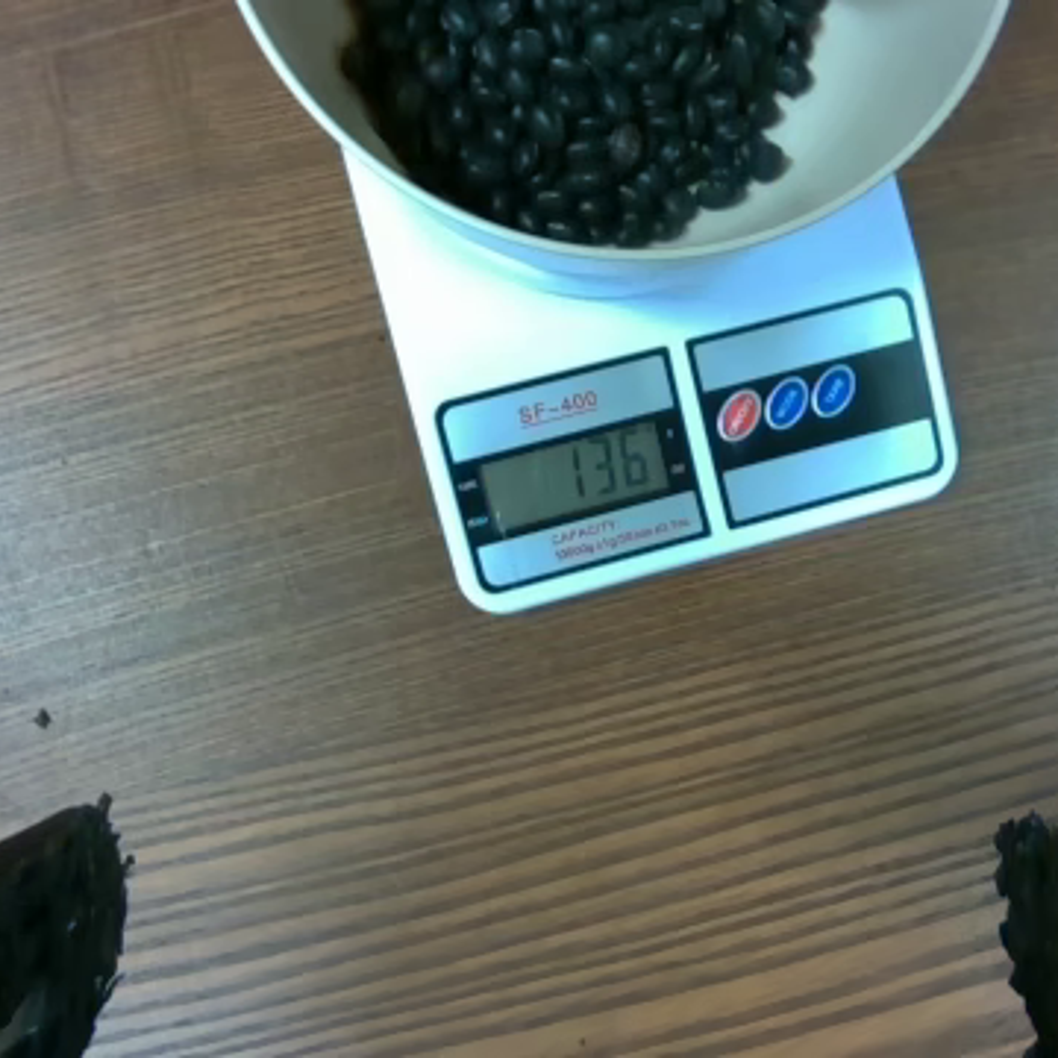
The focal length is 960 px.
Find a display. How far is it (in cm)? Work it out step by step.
Position in the image: (589, 471)
Opposite edges: (490, 499), (660, 454)
Apparent size = √((660 - 490)² + (499 - 454)²) = 176 px
Real size ≈ 5.0 cm
Depth = focal length × real size / apparent size = 960 × 5.0 / 176 = 27.3 cm
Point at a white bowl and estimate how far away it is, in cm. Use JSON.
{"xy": [900, 48], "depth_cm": 22.2}
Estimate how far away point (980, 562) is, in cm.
30.0
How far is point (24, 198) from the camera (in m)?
0.276
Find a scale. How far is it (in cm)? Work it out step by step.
Position in the image: (665, 424)
Opposite edges: (406, 392), (915, 260)
Apparent size = √((915 - 406)² + (392 - 260)²) = 526 px
Real size ≈ 15.1 cm
Depth = focal length × real size / apparent size = 960 × 15.1 / 526 = 27.6 cm
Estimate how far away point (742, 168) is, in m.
0.246
